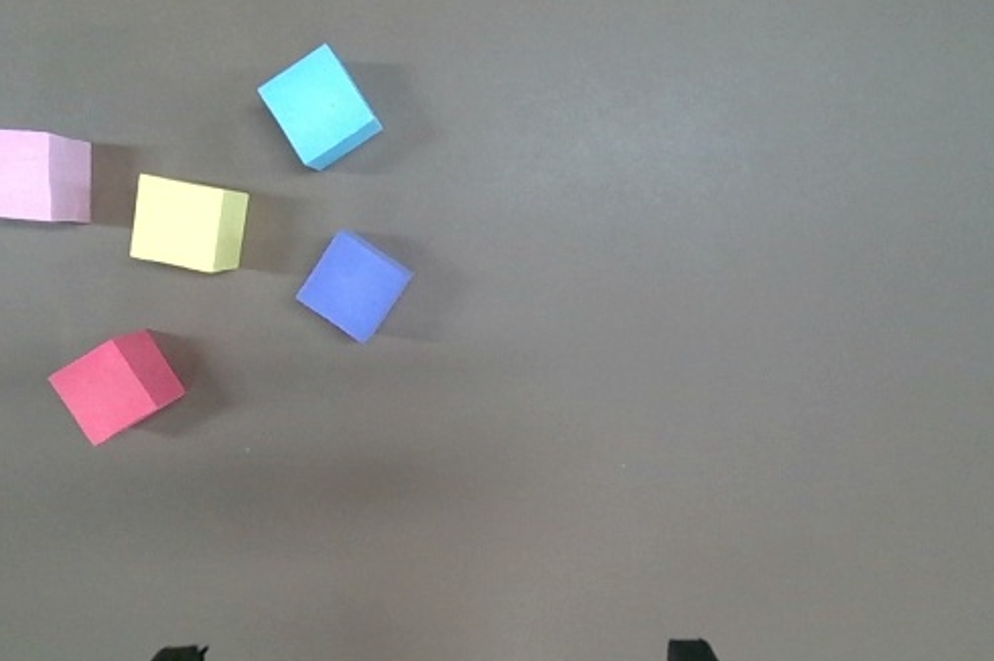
the yellow block at x=189, y=226 est. width (centimeters)	8
sensor-to-yellow block at x=189, y=226 distance (centimeters)	56
range the pink block at x=31, y=175 to the yellow block at x=189, y=226 (centimeters)	12
